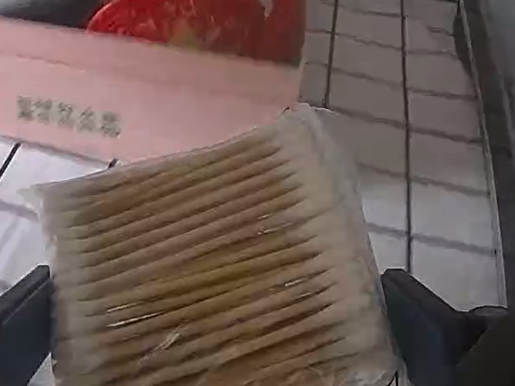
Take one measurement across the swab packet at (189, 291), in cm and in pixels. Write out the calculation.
Physical size ≈ 5.9 cm
Edges: (56, 327), (370, 244)
Size in the image = sqrt((370 - 56)^2 + (327 - 244)^2) = 325 px
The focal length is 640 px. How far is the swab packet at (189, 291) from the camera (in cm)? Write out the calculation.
Distance from the camera = focal length * physical size / size in the image = 640 * 5.9 / 325 = 11.6 cm
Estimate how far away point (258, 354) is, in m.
0.105
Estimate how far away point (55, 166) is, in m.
0.283
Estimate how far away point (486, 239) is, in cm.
28.4
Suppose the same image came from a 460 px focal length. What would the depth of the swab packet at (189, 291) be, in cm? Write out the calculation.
Distance from the camera = focal length * physical size / size in the image = 460 * 5.9 / 325 = 8.4 cm
